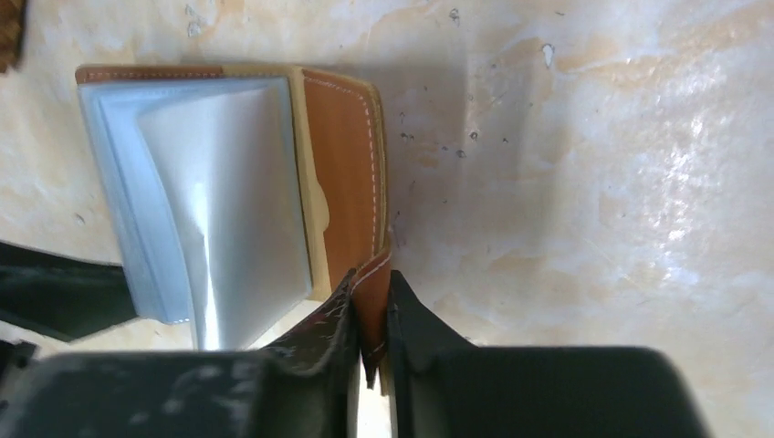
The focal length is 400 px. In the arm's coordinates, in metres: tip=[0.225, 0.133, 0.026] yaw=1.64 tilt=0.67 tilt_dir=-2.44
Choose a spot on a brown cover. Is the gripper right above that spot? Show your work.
Brown cover: pixel (352, 182)
Going straight down, the gripper lands at: (393, 260)
Offset right in the picture ≈ -0.010 m
Offset up in the picture ≈ 0.035 m
Picture right, in the arm's axes = (cos(yaw), sin(yaw)) = (cos(1.64), sin(1.64)) = (-0.069, 0.998)
Picture up, in the arm's axes = (-sin(yaw), cos(yaw)) = (-0.998, -0.069)
Move = offset right · picture right + offset up · picture up = -0.010 · (-0.069, 0.998) + 0.035 · (-0.998, -0.069) = (-0.034, -0.012) m
Target = tip + move = (0.225, 0.133) + (-0.034, -0.012) = (0.191, 0.121) m
Distance to move = √((-0.034)² + (-0.012)²) = 0.036 m
Lined up (within 0.02 m)? 0.036 ≥ 0.02, so no
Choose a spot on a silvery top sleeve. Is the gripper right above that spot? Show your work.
Silvery top sleeve: pixel (227, 196)
Going straight down, the gripper lands at: (393, 260)
Offset right in the picture ≈ -0.046 m
Offset up in the picture ≈ 0.031 m
Picture right, in the arm's axes = (cos(yaw), sin(yaw)) = (cos(1.64), sin(1.64)) = (-0.069, 0.998)
Picture up, in the arm's axes = (-sin(yaw), cos(yaw)) = (-0.998, -0.069)
Move = offset right · picture right + offset up · picture up = -0.046 · (-0.069, 0.998) + 0.031 · (-0.998, -0.069) = (-0.028, -0.048) m
Target = tip + move = (0.225, 0.133) + (-0.028, -0.048) = (0.197, 0.085) m
Distance to move = √((-0.028)² + (-0.048)²) = 0.056 m
Lined up (within 0.02 m)? 0.056 ≥ 0.02, so no
